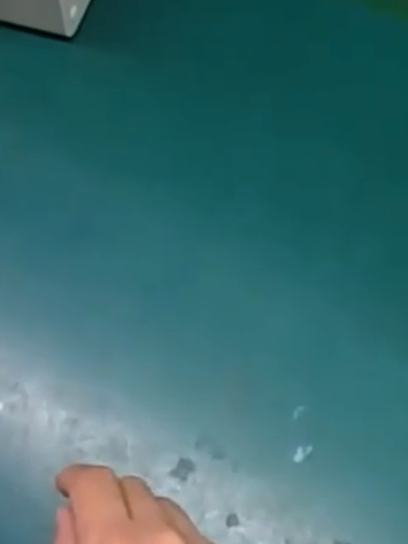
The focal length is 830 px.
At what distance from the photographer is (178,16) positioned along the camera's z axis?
0.490 m

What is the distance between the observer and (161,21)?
1.601 ft

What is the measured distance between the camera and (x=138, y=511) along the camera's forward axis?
31.3cm

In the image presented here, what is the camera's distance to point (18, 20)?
0.480m

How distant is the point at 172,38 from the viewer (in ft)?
1.584

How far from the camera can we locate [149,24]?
488 mm
